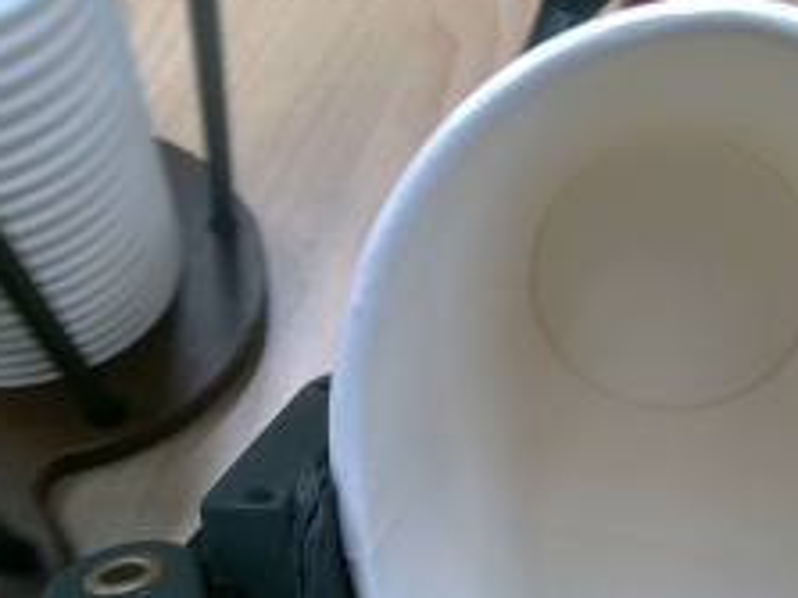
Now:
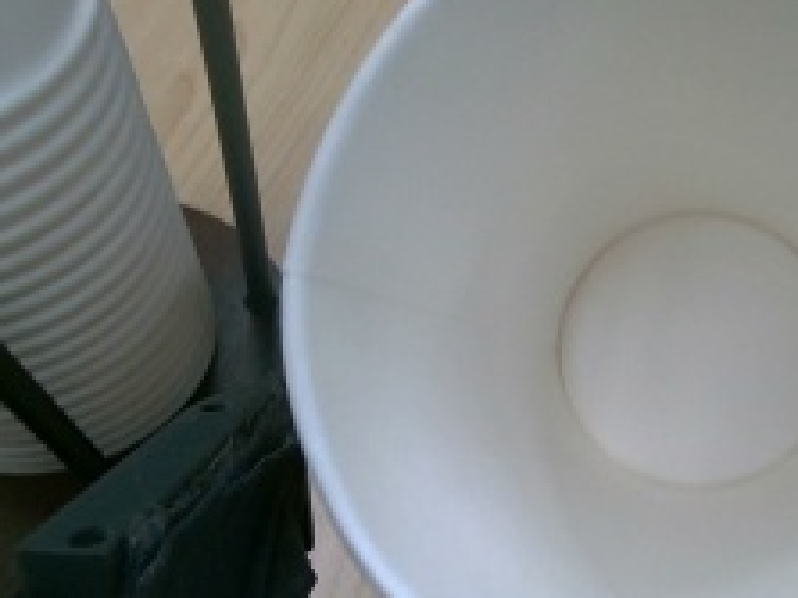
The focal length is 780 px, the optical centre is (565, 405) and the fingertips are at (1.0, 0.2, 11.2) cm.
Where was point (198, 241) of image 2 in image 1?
[167, 163]
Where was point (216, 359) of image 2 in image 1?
[185, 276]
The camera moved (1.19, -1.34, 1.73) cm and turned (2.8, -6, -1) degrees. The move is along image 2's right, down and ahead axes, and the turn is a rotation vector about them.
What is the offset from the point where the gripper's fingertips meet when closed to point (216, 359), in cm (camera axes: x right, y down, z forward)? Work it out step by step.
In image 1: (185, 276)
Lens distortion: small
With the camera's turn undone = (185, 276) rotated by (-2.8, 6, 1) degrees = (286, 314)
Disparity in x = 286 - 216 = 70 px
Pixels from centre = 286 - 565 = -279 px
Depth = (focal length * move right - pixels from centre * move ahead) / disparity = (780 * 1.19 - (-279) * 1.73) / 70 = (928.2 - (-482.67)) / 70 = 1410.87 / 70 = 20.2 cm
Right of the camera = (x - centre x) * depth / focal length = (216 - 565) * 20.2 / 780 = -9.0 cm
Down from the camera = (y - centre y) * depth / focal length = (359 - 405) * 20.2 / 780 = -1.2 cm
From the fingertips = (right, down, depth) - fingertips = (-9.0, -1.2, 20.2) - (1.0, 0.2, 11.2) = (-10.0, -1.4, 9.0) cm
Between the fingers? no
